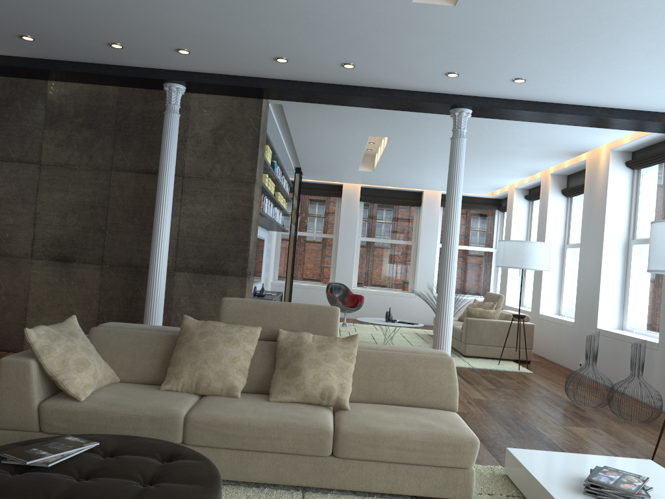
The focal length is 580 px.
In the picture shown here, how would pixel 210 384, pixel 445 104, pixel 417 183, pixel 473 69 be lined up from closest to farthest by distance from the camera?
pixel 210 384, pixel 473 69, pixel 445 104, pixel 417 183

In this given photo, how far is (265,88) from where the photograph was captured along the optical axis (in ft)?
18.7

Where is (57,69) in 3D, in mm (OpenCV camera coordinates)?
(-2723, -1784, 5702)

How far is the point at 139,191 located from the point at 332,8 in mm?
3119

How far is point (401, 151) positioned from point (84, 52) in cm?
473

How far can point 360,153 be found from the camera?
920 cm

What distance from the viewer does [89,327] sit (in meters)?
6.08

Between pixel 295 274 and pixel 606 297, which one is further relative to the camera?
pixel 295 274

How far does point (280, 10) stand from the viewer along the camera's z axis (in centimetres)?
412

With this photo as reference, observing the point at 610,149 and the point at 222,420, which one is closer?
the point at 222,420

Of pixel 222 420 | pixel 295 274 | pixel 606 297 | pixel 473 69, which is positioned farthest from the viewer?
pixel 295 274

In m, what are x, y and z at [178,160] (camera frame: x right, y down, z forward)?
(-1.64, -0.95, 6.12)

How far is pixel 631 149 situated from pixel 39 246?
23.5ft

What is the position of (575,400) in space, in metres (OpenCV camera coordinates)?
(2.56, 1.59, 6.07)

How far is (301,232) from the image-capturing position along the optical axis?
1326cm

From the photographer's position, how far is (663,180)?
689 cm

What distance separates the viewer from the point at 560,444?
440 centimetres

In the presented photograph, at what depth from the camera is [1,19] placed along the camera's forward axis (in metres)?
4.76

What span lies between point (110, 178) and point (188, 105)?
1.13 meters

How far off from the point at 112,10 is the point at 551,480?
4355 millimetres

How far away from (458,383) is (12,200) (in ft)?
17.2

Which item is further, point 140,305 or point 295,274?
point 295,274

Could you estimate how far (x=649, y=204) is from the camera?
23.5ft
